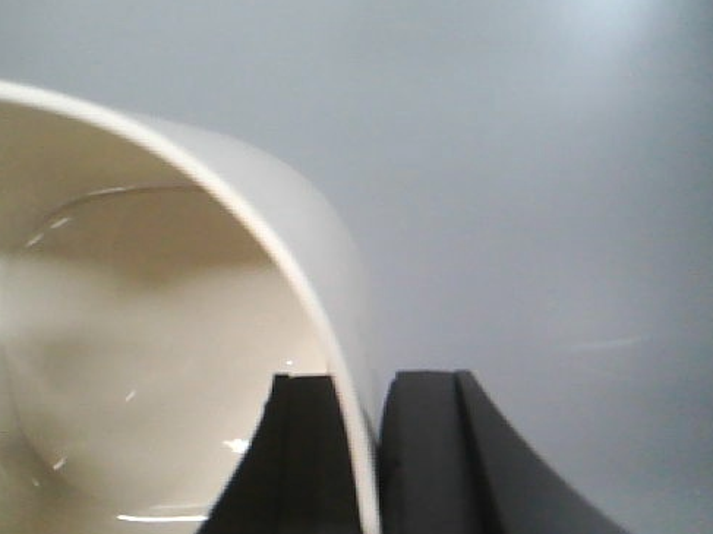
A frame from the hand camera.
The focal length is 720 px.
Between the spot at 242,243 and the spot at 43,149, which is nearer the lens?
Answer: The nearer one is the spot at 43,149.
Estimate the real-world distance between the spot at 47,179 and the spot at 199,384.
Answer: Roughly 57mm.
From the camera's point of view, is the spot at 413,426 more than 50mm away? Yes or no?
Answer: Yes.
I need to know: is the spot at 199,384 nearer the camera than the spot at 47,179 is? Yes or no?
Answer: No.
